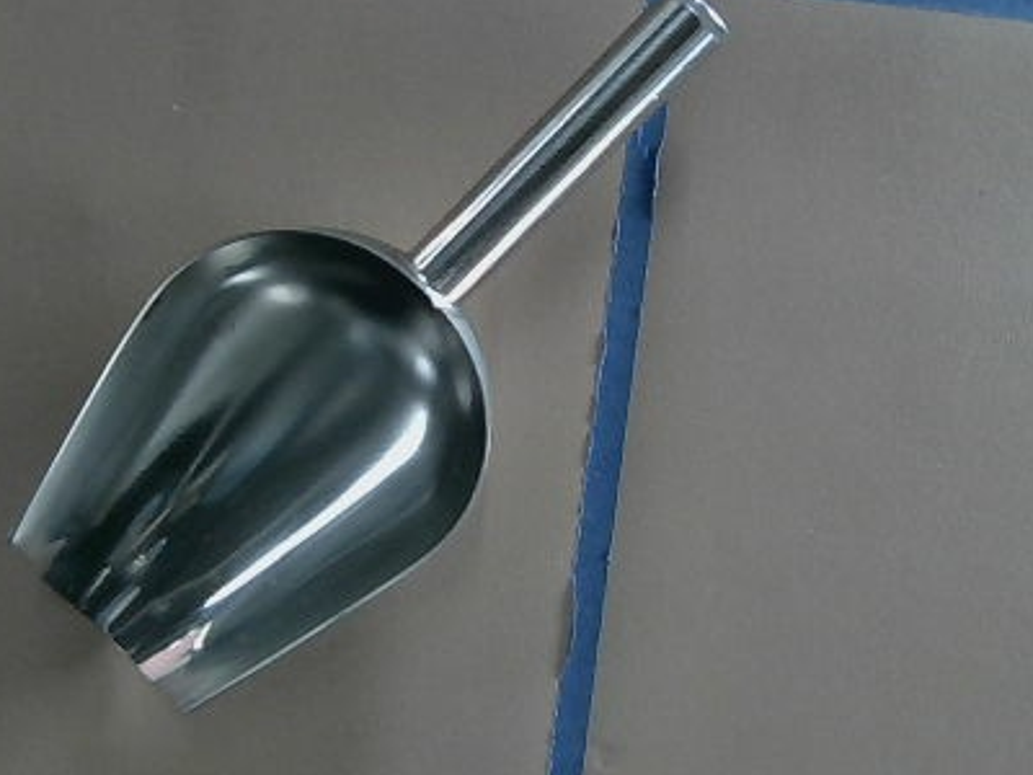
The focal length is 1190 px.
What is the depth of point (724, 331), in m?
0.34
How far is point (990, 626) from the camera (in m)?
0.35
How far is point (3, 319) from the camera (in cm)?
34.8
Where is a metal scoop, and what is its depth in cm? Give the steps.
Location: (277, 445)
Endpoints: (95, 619), (708, 5)
Size in pixels = sqrt((708 - 95)^2 + (619 - 5)^2) = 868 px
True size ≈ 23.5 cm
Distance from the camera = focal length * true size / size in pixels = 1190 * 23.5 / 868 = 32.2 cm
